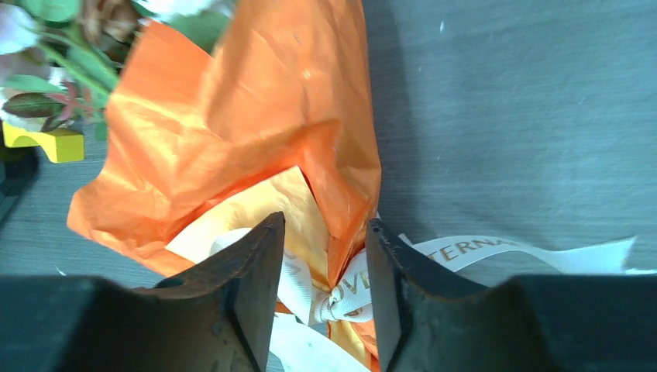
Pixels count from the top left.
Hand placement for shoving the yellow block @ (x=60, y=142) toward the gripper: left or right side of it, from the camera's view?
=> Left.
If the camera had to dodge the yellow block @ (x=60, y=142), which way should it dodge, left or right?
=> Right.
